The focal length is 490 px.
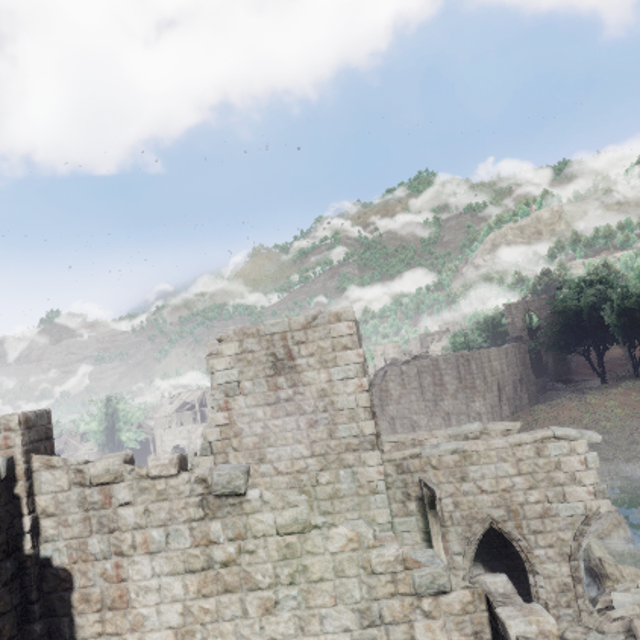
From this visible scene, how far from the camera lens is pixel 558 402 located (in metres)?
44.7

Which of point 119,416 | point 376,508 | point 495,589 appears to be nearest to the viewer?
point 495,589

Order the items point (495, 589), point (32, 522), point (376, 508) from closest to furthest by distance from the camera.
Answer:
point (32, 522), point (495, 589), point (376, 508)

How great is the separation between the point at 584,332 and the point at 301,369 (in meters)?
45.6

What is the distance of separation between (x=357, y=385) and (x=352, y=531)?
17.4 feet

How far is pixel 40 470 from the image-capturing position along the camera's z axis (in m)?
9.22

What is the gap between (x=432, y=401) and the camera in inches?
1653

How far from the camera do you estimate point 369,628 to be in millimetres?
9149

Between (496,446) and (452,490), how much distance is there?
183cm

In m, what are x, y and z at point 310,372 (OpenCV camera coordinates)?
(-0.36, 1.64, 14.40)

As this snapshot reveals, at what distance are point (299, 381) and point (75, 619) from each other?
8.00m

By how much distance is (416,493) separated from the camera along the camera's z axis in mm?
14873

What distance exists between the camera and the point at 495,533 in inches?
691

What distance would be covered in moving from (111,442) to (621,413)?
214 ft

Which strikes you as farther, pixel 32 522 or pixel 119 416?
pixel 119 416

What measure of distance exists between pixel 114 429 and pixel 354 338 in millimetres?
70400

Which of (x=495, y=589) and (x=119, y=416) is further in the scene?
(x=119, y=416)

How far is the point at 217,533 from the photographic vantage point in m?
9.20

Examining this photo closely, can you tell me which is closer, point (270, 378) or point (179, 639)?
point (179, 639)

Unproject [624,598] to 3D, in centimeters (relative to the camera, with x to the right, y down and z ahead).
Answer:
(842, 790, 1438)

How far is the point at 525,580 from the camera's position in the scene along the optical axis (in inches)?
682

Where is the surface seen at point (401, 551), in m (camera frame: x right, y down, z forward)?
(1.50, 4.47, 9.35)

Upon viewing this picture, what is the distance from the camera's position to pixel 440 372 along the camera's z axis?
137ft
